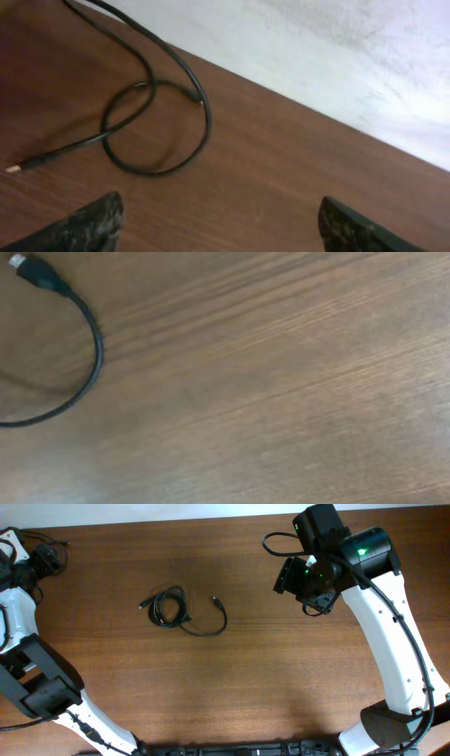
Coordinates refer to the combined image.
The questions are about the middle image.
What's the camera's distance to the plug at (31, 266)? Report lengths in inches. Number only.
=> 14.9
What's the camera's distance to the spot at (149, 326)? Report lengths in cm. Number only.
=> 38.4
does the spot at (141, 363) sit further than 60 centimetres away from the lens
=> no
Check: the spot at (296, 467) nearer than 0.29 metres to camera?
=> no
